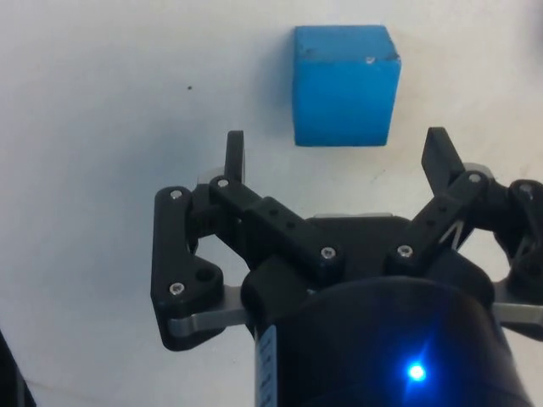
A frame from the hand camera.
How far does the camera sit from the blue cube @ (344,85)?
0.26 m.
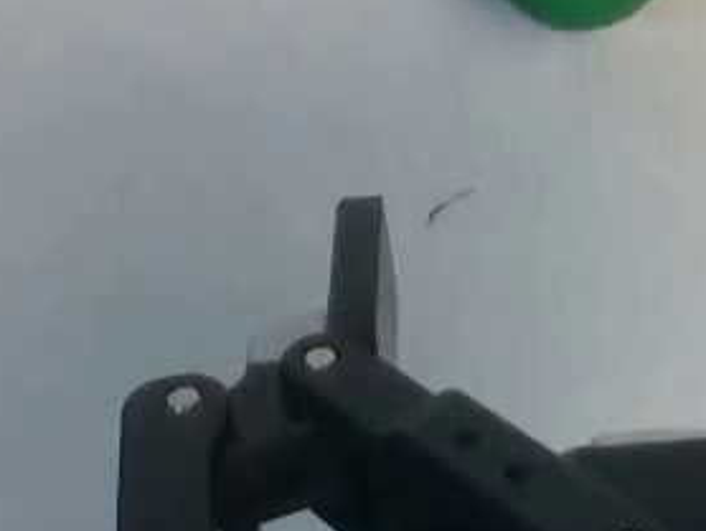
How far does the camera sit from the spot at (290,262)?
0.43 m.
